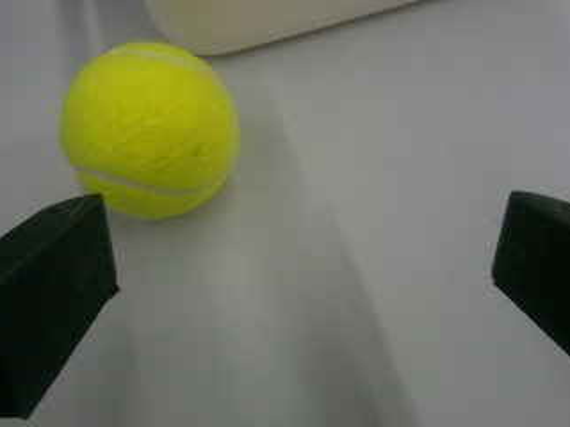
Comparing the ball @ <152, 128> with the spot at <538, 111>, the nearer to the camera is the ball @ <152, 128>.
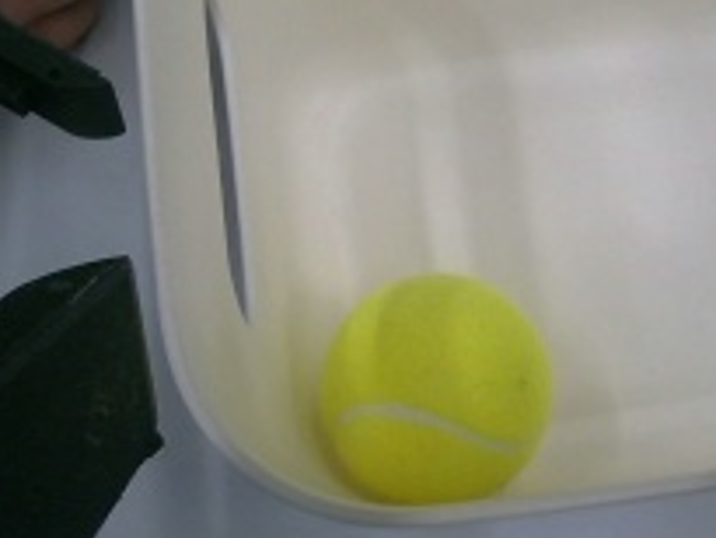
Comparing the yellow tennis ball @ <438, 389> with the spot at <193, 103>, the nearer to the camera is the spot at <193, 103>.
